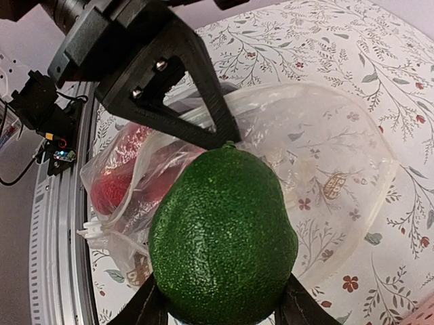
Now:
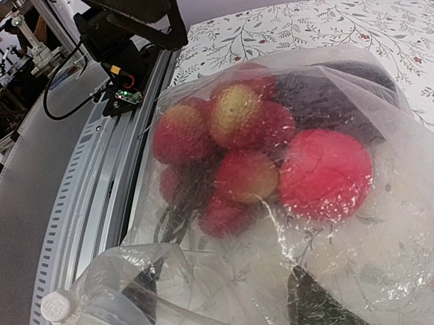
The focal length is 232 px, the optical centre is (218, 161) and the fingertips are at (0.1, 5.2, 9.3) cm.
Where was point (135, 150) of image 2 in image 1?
[80, 200]
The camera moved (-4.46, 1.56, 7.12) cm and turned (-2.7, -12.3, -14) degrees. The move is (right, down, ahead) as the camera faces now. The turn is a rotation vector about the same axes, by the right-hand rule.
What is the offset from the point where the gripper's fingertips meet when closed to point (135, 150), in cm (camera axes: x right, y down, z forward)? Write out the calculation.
Same point in image 1: (80, 200)
Lens distortion: too large to triangulate
Depth ≈ 28.0 cm
Right of the camera ≈ -10.5 cm
Down from the camera ≈ -1.3 cm
Offset = (right, down, depth) − fingertips = (-10.5, -1.3, 28.0) − (0.1, 5.2, 9.3) = (-10.6, -6.5, 18.7) cm
Would the fingertips close on that exact spot? no
